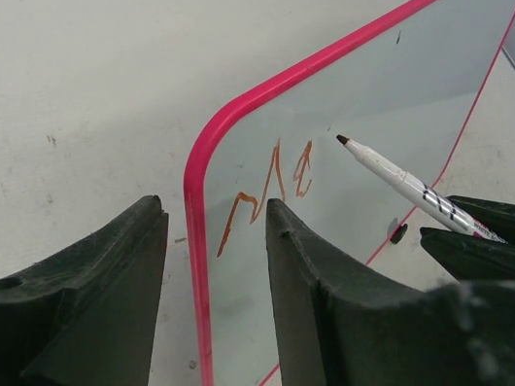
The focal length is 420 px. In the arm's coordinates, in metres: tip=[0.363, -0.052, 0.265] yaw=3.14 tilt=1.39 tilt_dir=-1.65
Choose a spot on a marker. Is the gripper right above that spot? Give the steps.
Marker: pixel (457, 220)
Spot straight below the gripper: (212, 205)
Error right in the picture: about 0.112 m
Error up in the picture: about 0.007 m, ignoring height (the point only appears below the landing spot because of the viewpoint)
Picture right, in the arm's axes = (cos(yaw), sin(yaw)) = (cos(3.14), sin(3.14)) = (-1.000, 0.002)
Picture up, in the arm's axes = (-sin(yaw), cos(yaw)) = (-0.002, -1.000)
Move = error right * picture right + error up * picture up = 0.112 * (-1.000, 0.002) + 0.007 * (-0.002, -1.000) = (-0.112, -0.007) m
Target = tip + move = (0.363, -0.052) + (-0.112, -0.007) = (0.251, -0.059) m
Distance to move = sqrt((-0.112)^2 + (-0.007)^2) = 0.112 m
Lined up (within 0.02 m)? 0.112 >= 0.02, so no
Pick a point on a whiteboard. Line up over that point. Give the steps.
Whiteboard: pixel (385, 89)
Spot straight below the gripper: (212, 205)
Error right in the picture: about 0.101 m
Error up in the picture: about 0.085 m
Picture right, in the arm's axes = (cos(yaw), sin(yaw)) = (cos(3.14), sin(3.14)) = (-1.000, 0.002)
Picture up, in the arm's axes = (-sin(yaw), cos(yaw)) = (-0.002, -1.000)
Move = error right * picture right + error up * picture up = 0.101 * (-1.000, 0.002) + 0.085 * (-0.002, -1.000) = (-0.101, -0.085) m
Target = tip + move = (0.363, -0.052) + (-0.101, -0.085) = (0.262, -0.137) m
Distance to move = sqrt((-0.101)^2 + (-0.085)^2) = 0.132 m
Lined up to begin with (within 0.02 m)? 0.132 >= 0.02, so no
